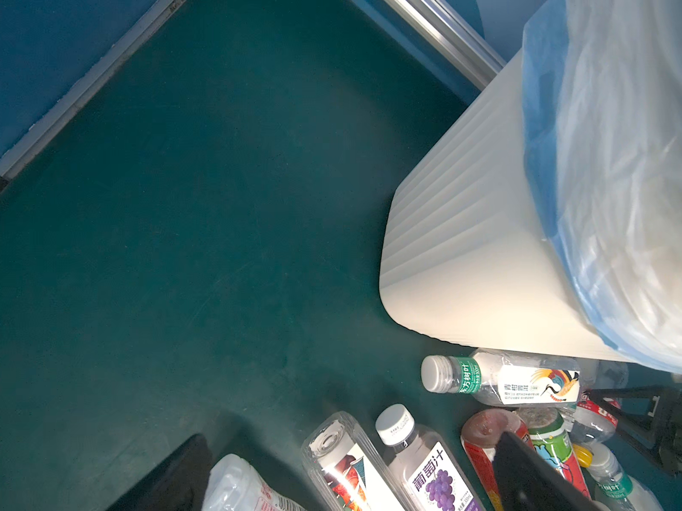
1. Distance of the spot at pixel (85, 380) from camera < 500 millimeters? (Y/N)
Y
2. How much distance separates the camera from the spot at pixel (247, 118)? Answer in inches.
13.4 inches
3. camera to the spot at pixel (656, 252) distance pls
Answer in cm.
10.3 centimeters
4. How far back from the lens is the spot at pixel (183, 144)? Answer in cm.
31.1 centimeters
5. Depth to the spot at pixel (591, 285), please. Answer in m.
0.123 meters
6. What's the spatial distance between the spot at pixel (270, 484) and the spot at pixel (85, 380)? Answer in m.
0.184 meters
